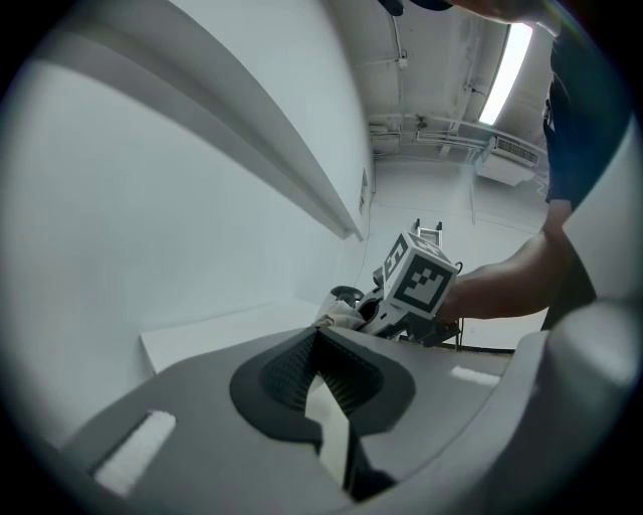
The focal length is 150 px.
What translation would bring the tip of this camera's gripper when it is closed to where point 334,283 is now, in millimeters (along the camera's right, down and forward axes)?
(133, 273, 1602)

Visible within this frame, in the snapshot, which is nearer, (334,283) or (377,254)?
(334,283)

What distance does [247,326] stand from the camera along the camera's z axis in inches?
18.38

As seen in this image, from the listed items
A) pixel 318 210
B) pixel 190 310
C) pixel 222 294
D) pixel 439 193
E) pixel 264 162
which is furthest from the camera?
pixel 439 193

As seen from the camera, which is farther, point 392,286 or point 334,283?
point 334,283

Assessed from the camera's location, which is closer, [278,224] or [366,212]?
[278,224]

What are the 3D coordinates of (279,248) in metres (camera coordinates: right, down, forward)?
(-0.209, -0.029, 0.736)

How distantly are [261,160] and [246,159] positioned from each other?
0.247ft

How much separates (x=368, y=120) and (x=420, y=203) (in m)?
1.479

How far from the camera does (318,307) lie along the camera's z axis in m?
0.849

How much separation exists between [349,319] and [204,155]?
55.0cm

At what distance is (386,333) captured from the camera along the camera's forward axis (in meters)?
0.175

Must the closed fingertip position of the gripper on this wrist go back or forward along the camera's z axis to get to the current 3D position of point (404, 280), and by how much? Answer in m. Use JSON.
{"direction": "forward", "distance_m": 0.033}

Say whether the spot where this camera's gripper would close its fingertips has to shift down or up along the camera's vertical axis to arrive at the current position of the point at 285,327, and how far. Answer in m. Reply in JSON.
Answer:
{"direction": "down", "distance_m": 0.222}

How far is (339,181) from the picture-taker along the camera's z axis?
0.885 meters

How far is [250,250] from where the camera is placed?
1.869 ft

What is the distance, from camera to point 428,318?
0.143 m

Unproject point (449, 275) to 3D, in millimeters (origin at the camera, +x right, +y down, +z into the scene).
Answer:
(133, 21, 129)

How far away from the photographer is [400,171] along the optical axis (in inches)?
88.44

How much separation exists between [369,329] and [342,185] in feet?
3.118

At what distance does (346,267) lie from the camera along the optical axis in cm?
191.5

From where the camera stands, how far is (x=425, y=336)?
6.14 inches

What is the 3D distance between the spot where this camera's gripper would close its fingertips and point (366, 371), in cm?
4.7

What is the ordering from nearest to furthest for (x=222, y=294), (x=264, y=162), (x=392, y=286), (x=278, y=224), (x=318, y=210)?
1. (x=392, y=286)
2. (x=222, y=294)
3. (x=264, y=162)
4. (x=278, y=224)
5. (x=318, y=210)

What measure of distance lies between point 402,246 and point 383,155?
2806 mm

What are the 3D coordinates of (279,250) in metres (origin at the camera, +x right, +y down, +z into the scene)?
(-0.209, -0.019, 0.739)

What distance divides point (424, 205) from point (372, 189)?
894mm
